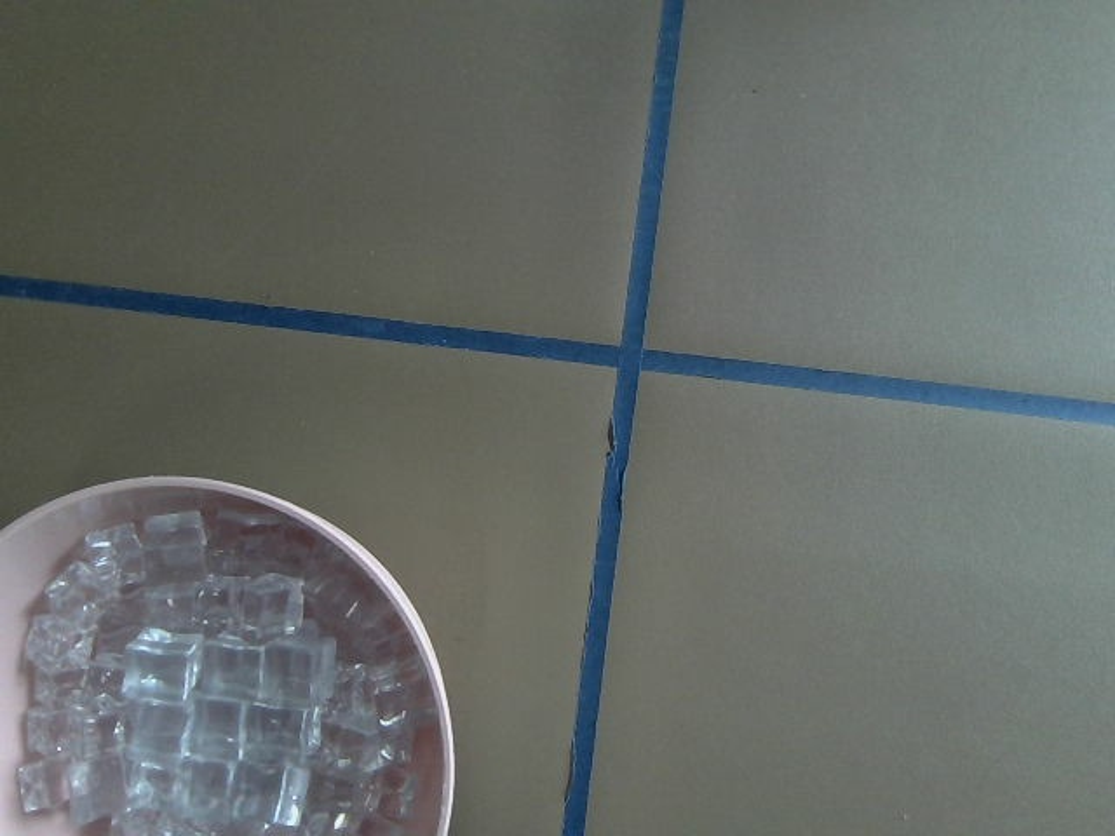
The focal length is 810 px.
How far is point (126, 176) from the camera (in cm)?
38.3
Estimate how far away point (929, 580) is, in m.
0.375
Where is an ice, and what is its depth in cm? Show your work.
Pixel: (161, 660)
Endpoints: (127, 662), (200, 666)
Span in the image = sqrt((200 - 127)^2 + (666 - 662)^2) = 73 px
Actual span: about 2.9 cm
Distance from the camera = focal length * actual span / span in the image = 810 * 2.9 / 73 = 32.2 cm
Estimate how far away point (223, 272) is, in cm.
38.1
